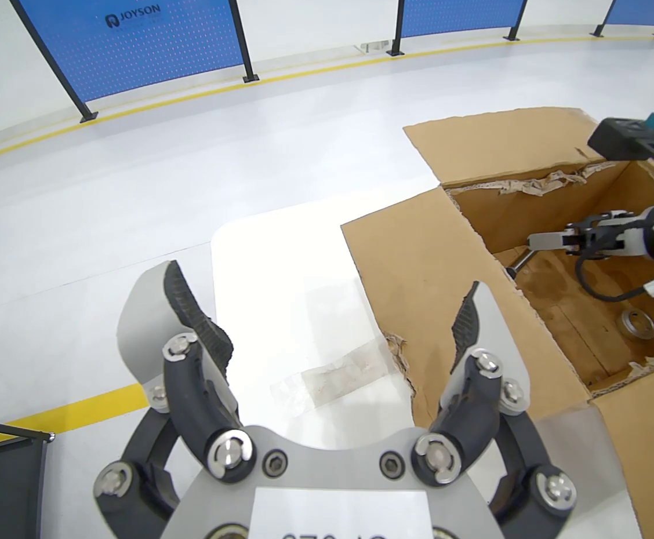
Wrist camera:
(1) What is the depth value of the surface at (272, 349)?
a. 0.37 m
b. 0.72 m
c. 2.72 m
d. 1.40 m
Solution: a
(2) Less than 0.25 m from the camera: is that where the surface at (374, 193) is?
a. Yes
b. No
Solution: b
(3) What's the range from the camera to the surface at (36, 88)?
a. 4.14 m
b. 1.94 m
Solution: b
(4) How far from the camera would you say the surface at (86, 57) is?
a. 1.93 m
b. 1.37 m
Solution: a
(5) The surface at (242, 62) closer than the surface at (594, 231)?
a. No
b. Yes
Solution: a
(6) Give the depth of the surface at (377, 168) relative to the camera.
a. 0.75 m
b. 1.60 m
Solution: b
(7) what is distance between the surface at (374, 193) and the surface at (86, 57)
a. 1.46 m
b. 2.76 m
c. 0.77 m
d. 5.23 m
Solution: b
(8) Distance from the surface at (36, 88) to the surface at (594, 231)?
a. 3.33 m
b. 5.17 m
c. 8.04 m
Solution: a
